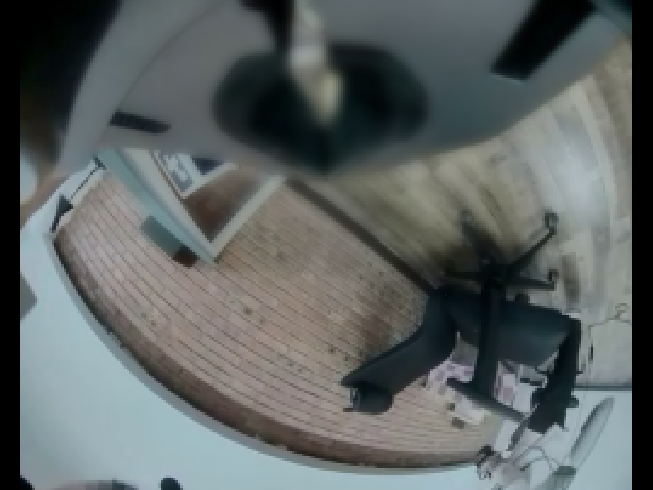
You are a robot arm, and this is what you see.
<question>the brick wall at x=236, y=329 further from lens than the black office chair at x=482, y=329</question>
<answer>yes</answer>
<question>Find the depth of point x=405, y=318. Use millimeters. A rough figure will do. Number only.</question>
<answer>1102</answer>
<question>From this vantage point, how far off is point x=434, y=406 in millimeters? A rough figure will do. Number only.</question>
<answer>950</answer>
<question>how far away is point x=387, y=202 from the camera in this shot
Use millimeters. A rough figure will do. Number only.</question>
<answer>931</answer>
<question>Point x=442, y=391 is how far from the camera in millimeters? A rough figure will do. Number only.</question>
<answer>793</answer>
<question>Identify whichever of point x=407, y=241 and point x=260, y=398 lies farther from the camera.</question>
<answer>point x=407, y=241</answer>
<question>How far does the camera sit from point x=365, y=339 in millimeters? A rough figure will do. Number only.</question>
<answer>968</answer>
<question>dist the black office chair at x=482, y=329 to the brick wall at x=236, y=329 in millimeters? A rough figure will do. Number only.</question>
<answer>1022</answer>
